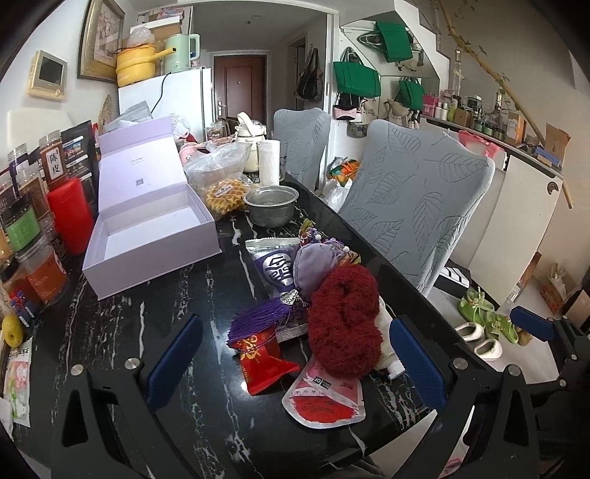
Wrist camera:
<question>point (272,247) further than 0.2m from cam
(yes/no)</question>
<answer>yes</answer>
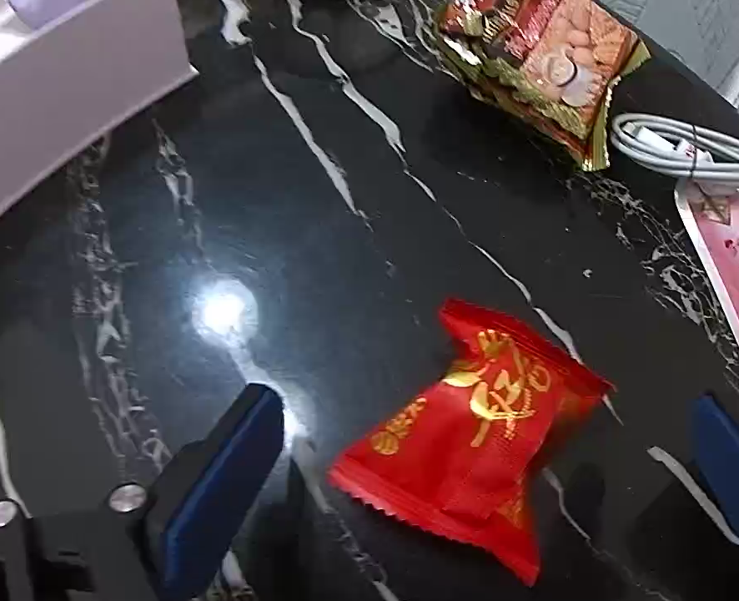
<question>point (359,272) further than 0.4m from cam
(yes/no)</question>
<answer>no</answer>
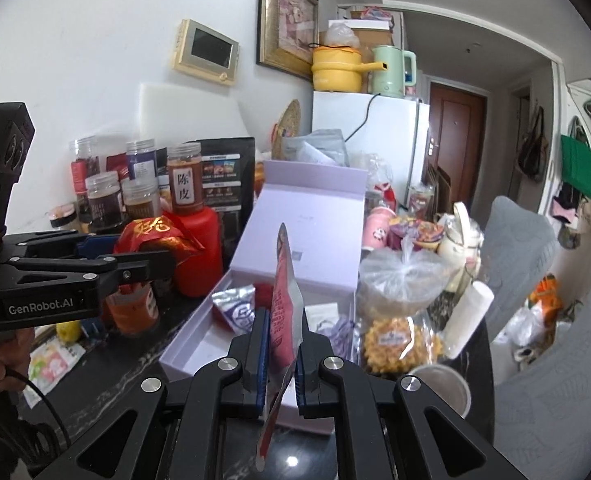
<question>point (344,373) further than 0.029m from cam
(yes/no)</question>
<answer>yes</answer>
